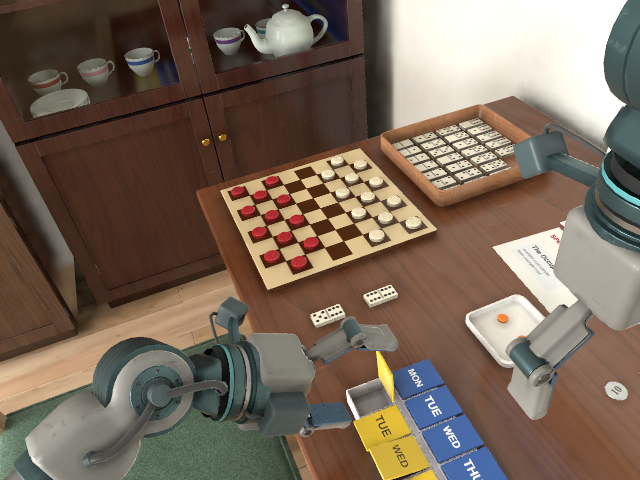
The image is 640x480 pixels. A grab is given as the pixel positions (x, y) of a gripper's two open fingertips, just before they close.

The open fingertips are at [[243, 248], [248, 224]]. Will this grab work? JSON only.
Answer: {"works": false, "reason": "misses"}

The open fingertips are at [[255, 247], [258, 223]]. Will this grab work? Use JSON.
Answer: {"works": true}

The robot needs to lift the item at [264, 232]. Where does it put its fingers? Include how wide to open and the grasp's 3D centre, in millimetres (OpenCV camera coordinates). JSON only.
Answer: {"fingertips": [[255, 244], [262, 225]], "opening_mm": 45, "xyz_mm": [-98, -8, 867]}

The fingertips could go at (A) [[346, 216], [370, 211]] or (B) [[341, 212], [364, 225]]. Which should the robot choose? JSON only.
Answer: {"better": "A", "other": "slips"}

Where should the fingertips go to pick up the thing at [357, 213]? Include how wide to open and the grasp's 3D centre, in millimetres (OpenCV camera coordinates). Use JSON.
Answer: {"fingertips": [[344, 215], [372, 214]], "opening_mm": 45, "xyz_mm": [63, -41, 881]}

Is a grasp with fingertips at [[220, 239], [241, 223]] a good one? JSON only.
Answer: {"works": false, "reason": "misses"}

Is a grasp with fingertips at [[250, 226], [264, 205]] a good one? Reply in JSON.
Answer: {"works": false, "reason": "misses"}

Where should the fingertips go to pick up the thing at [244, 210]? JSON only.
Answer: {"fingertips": [[238, 220], [258, 205]]}

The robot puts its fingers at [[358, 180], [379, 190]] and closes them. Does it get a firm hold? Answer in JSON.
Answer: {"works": false, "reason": "slips"}

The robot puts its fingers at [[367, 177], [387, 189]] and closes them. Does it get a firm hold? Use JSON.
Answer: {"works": true}

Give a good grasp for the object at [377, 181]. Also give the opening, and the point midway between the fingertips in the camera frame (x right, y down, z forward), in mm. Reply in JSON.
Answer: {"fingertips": [[365, 177], [388, 189]], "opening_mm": 56, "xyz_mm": [99, -99, 942]}

